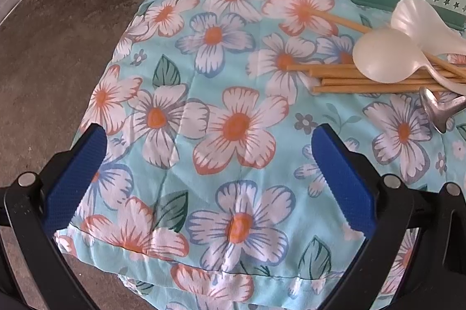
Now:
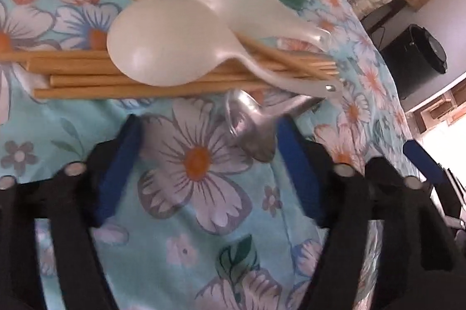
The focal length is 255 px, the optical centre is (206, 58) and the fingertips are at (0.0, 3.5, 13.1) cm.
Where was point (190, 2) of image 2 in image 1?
[396, 32]
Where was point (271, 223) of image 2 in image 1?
[439, 179]
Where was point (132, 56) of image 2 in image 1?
[367, 67]
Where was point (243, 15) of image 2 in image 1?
[426, 39]
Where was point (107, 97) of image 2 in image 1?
[354, 92]
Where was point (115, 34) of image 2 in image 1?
[357, 54]
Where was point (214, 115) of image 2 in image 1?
[412, 104]
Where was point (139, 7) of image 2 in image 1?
[368, 37]
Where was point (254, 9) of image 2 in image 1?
[432, 34]
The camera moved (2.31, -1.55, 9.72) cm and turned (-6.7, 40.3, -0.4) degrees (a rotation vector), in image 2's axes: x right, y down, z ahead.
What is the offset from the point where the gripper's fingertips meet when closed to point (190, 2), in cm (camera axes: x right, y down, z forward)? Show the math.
Same point in image 1: (396, 32)
Lens distortion: too large to triangulate
Depth by eye ~ 13.1 cm
Right of the camera = (x - centre x) * depth / focal length = (190 - 206) * 13.1 / 255 = -0.8 cm
Down from the camera = (y - centre y) * depth / focal length = (2 - 58) * 13.1 / 255 = -2.9 cm
Offset = (right, down, depth) - fingertips = (-0.8, -2.9, 13.1) - (0.0, 3.5, 13.1) = (-0.8, -6.4, 0.0) cm
Between the fingers? no
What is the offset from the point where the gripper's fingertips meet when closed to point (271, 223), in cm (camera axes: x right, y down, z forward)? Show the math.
Same point in image 1: (439, 179)
Lens distortion: too large to triangulate
Depth by eye ~ 11.3 cm
Right of the camera ~ 3.5 cm
Down from the camera ~ 8.9 cm
Offset = (right, down, depth) - fingertips = (3.5, 8.9, 11.3) - (0.0, 3.5, 13.1) = (3.5, 5.4, -1.8) cm
Between the fingers? no
